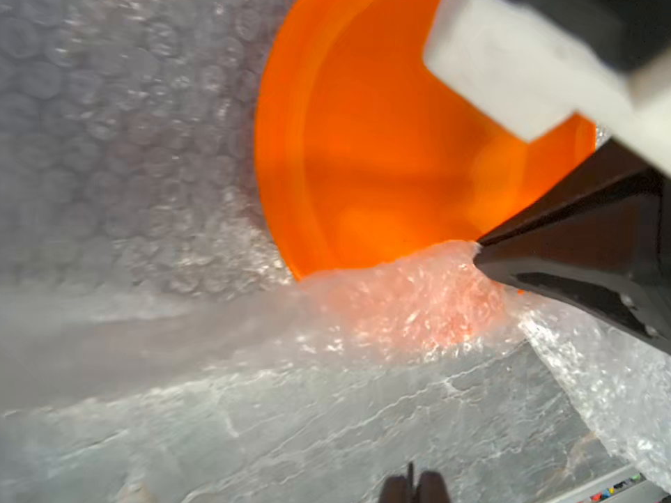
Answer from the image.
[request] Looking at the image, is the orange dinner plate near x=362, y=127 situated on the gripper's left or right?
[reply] Left.
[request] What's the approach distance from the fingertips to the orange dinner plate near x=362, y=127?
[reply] About 11.8 cm.
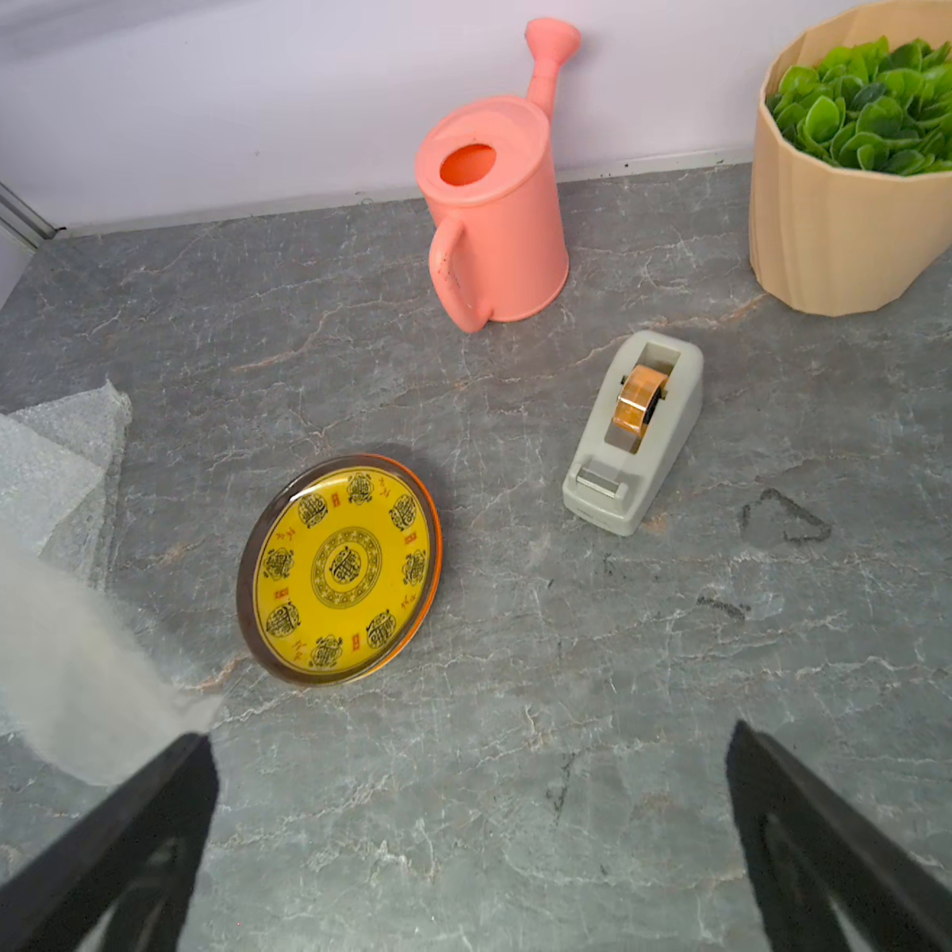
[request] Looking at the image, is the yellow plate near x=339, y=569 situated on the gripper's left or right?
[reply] Left.
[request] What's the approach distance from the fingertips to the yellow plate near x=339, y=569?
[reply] About 24.4 cm.
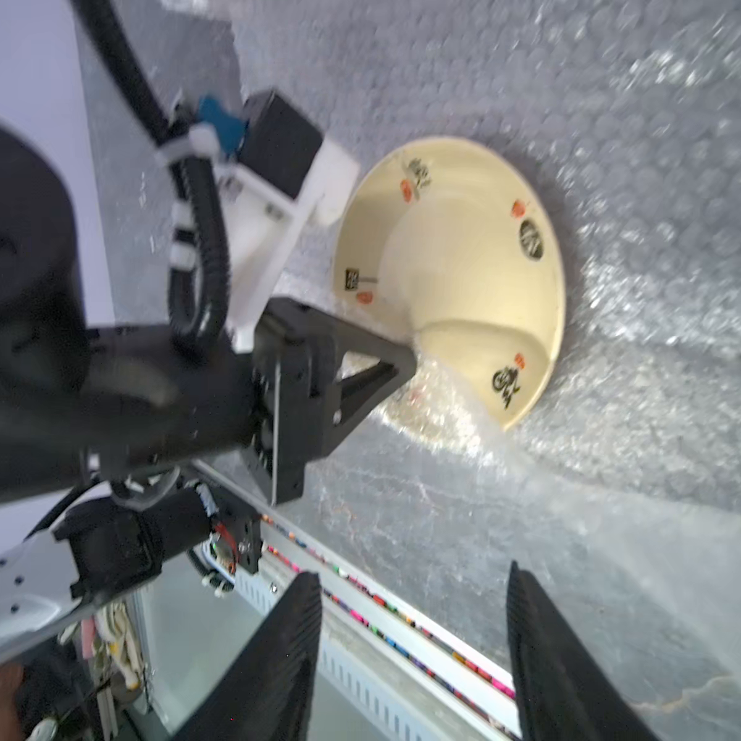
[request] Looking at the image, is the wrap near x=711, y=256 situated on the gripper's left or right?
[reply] Right.
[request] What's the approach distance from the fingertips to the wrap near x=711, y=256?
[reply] About 9.7 cm.
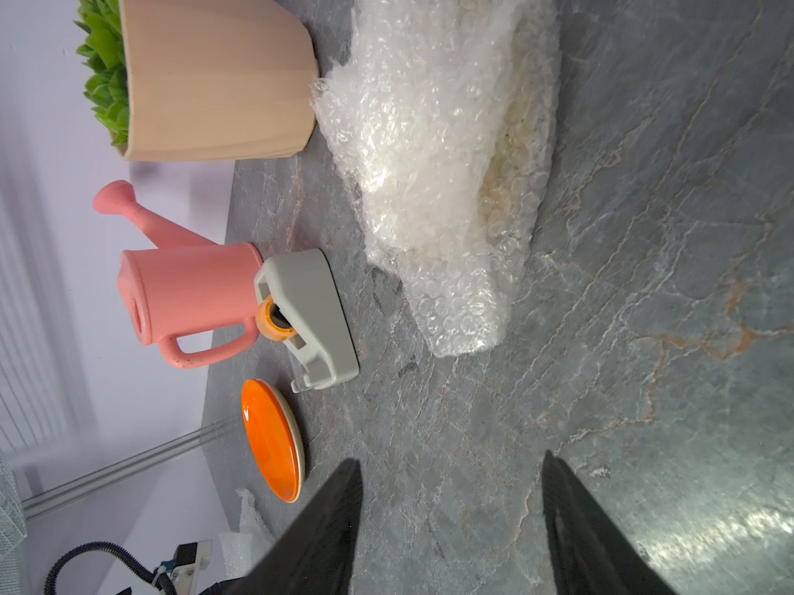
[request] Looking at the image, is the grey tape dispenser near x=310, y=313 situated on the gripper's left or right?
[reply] Left.
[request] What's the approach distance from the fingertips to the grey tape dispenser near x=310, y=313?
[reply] About 18.1 cm.
